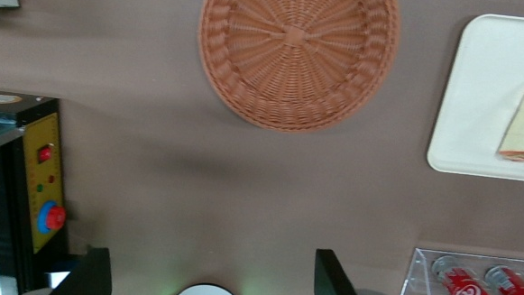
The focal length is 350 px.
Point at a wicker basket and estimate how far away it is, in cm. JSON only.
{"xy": [299, 29], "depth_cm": 55.5}
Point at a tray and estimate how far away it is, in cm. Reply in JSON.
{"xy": [486, 88], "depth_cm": 57.6}
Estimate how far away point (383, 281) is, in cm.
71.0
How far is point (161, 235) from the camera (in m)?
0.702
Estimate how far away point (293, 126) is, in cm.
56.4
